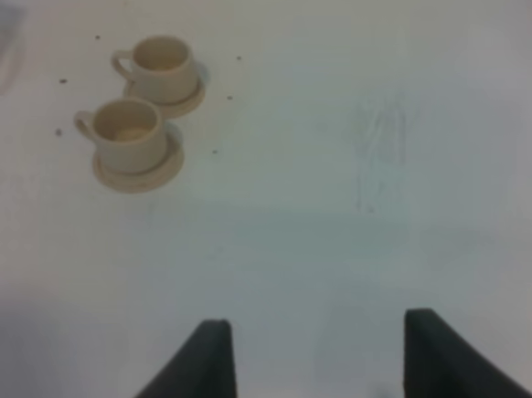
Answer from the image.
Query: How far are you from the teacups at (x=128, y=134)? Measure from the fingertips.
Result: about 384 millimetres
